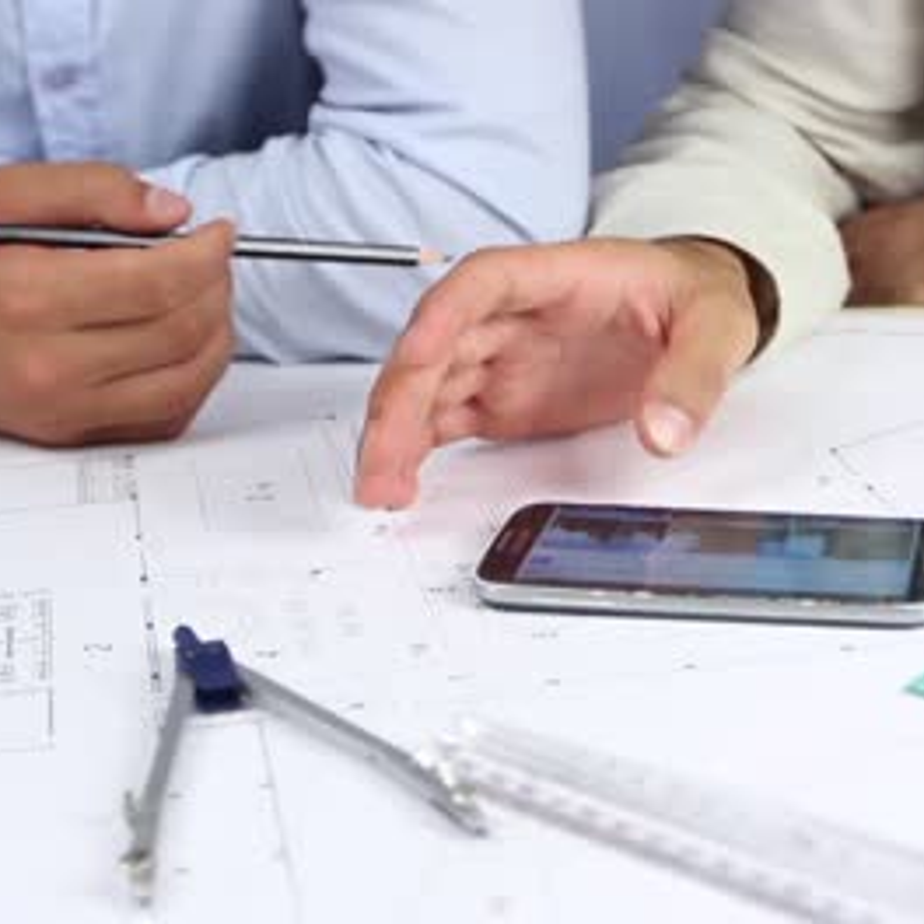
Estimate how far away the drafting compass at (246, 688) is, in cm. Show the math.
Opposite edges: (124, 813), (483, 813)
Real span ≈ 10.0 cm
Span in the image = 483 - 124 = 359 px
Focal length ≈ 2190 px
Depth = focal length · real span / span in the image = 2190 · 10.0 / 359 = 61.0 cm
